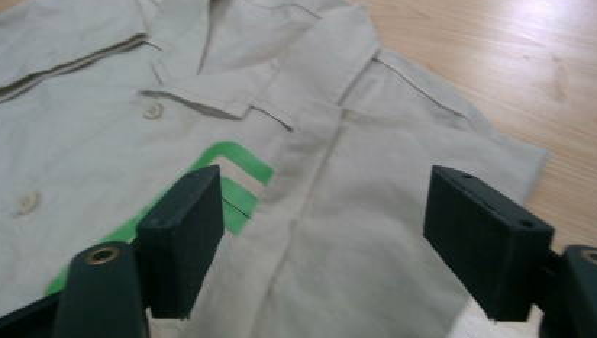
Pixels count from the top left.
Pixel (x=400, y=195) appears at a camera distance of 15.1 cm.
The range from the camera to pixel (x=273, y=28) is 23.1 cm.
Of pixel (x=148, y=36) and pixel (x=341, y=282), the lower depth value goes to pixel (x=341, y=282).
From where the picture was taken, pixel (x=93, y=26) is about 25.0 cm away.
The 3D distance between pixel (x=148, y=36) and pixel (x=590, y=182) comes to 28.7 cm.
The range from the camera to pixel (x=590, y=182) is 14.7 cm.
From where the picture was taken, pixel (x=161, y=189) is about 16.2 cm away.
